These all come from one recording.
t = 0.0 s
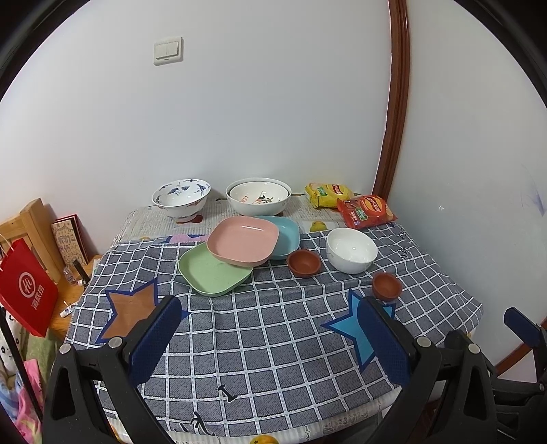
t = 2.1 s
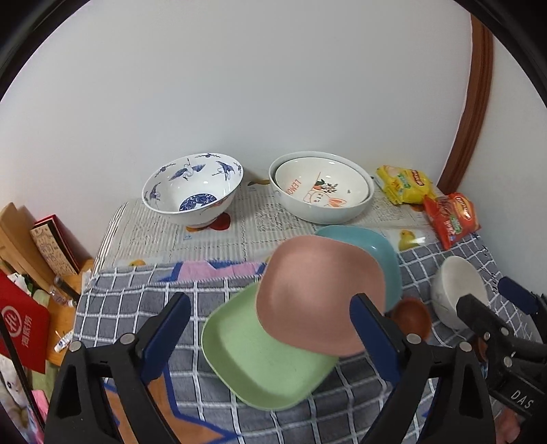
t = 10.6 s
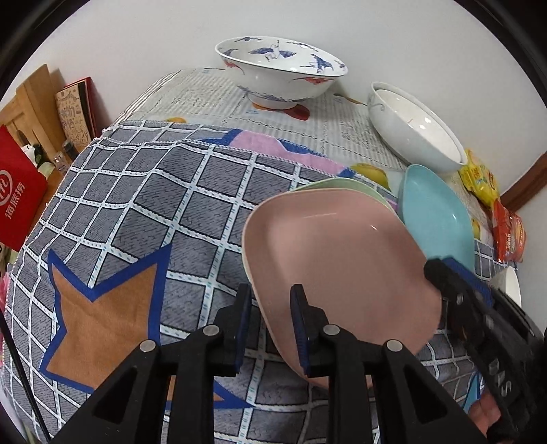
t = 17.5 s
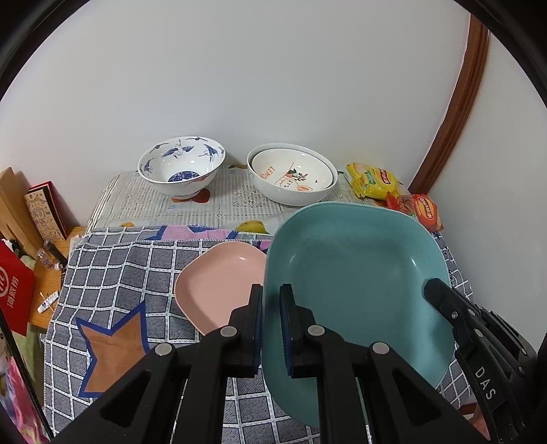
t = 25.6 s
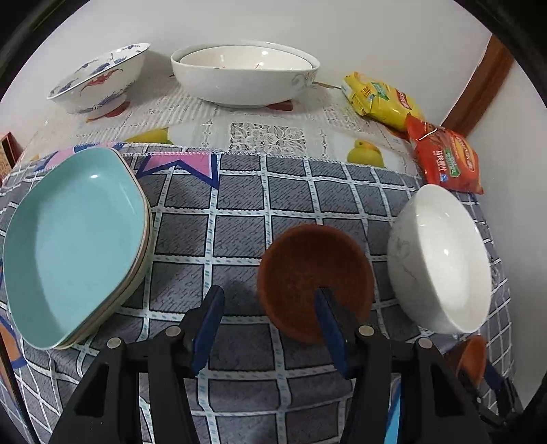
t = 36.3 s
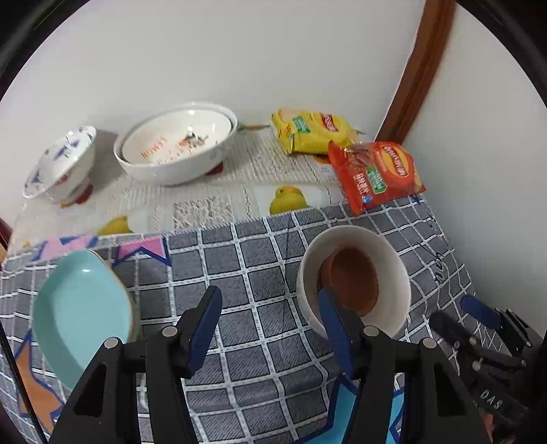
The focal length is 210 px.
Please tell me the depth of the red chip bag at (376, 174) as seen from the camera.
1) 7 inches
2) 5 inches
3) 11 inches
3
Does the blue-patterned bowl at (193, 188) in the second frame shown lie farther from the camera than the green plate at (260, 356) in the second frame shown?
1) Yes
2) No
1
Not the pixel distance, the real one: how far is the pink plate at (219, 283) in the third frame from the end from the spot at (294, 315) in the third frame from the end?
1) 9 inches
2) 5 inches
1
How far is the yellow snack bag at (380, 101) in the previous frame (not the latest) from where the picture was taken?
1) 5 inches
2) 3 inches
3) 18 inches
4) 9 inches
4
